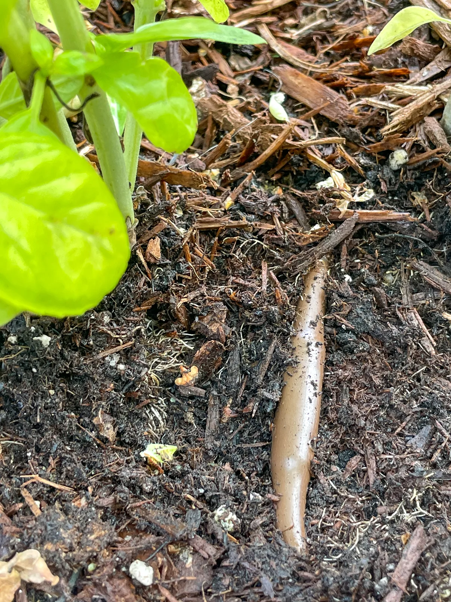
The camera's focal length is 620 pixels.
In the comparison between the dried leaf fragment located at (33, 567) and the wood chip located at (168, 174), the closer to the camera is the dried leaf fragment.
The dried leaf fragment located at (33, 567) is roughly six millimetres across.
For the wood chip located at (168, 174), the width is five millimetres.
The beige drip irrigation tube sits one hundred sixty-nine millimetres from the camera.
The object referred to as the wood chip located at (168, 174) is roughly forty millimetres long.
